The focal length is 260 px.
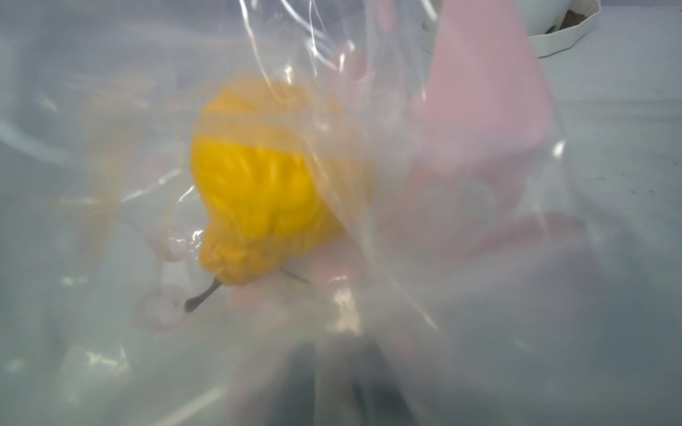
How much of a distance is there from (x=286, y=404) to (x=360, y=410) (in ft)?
0.131

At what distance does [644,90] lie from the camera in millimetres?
188

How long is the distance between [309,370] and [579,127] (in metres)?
0.213

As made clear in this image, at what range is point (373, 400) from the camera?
97 millimetres

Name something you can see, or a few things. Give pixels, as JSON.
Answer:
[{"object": "pear", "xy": [255, 188]}]

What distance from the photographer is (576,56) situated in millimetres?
237

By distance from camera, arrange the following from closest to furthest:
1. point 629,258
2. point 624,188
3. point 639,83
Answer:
point 629,258, point 624,188, point 639,83

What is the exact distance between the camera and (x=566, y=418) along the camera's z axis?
8.8 cm

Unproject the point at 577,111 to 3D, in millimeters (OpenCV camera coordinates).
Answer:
(165, -66, 186)

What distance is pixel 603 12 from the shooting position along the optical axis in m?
0.291

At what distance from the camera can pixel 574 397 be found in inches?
3.57

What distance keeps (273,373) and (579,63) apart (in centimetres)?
31.8

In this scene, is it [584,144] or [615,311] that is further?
[584,144]

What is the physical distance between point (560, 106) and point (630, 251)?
0.119m

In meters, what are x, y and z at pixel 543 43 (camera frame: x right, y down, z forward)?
(0.182, -0.143, 0.237)

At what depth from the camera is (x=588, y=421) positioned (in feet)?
0.285

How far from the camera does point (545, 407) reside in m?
0.090

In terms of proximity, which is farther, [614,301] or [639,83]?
[639,83]
